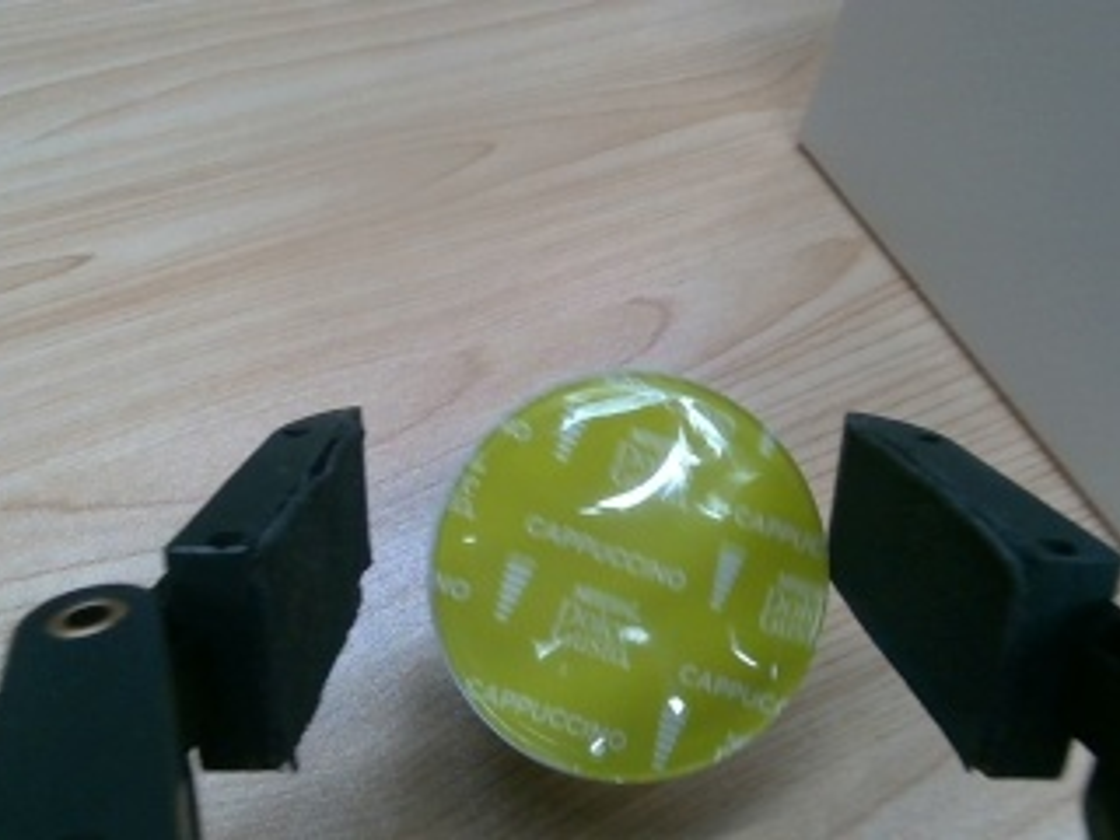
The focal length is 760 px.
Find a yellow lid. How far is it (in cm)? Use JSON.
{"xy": [631, 568], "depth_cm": 9.4}
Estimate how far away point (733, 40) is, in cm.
21.5
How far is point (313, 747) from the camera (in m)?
0.12
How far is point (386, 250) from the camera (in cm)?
17.2
